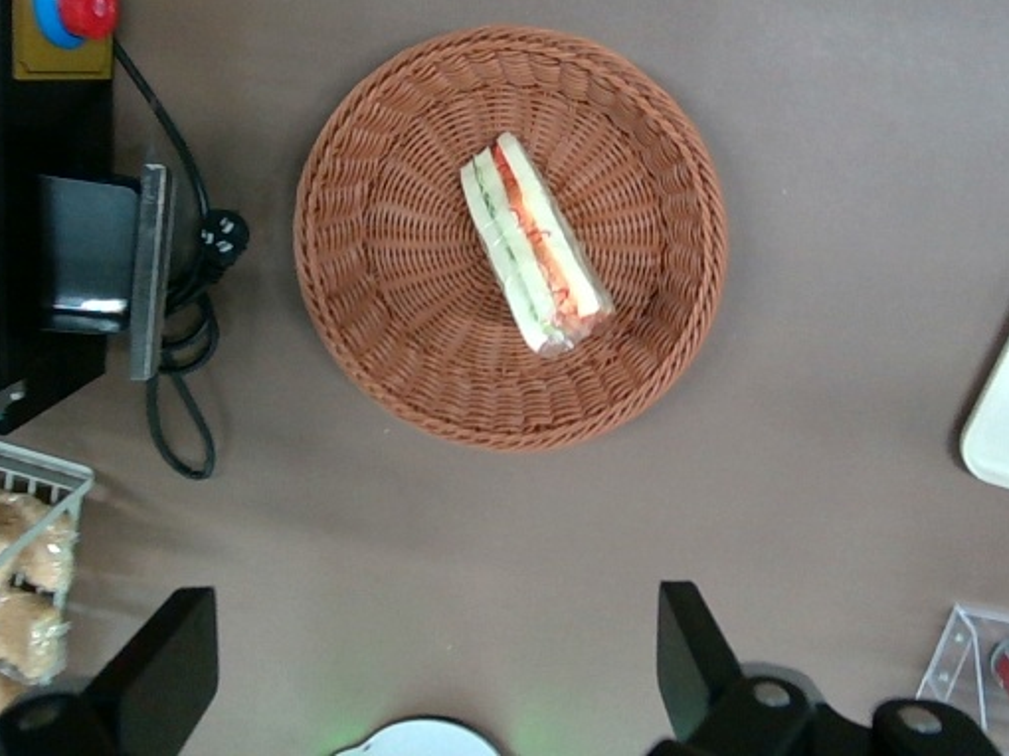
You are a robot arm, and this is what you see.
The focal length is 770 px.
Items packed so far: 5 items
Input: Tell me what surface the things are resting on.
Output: They are resting on a plain, flat grey-brown surface.
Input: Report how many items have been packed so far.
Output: 5 items
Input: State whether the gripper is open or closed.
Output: The gripper is open, with its two black fingers wide apart.
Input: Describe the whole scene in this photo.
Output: A round, reddish-brown woven basket holding a wrapped sandwich sits on a plain grey-brown surface. To the left are a black device with a red and blue knob or button, a coiled black cable with a plug, and a light grey basket of plastic-wrapped, bread-like items. Black gripper fingers show at the bottom, with partly visible white objects at the bottom and right edges and a clear container in the lower right.
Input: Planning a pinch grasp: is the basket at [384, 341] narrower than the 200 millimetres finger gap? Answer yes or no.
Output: no
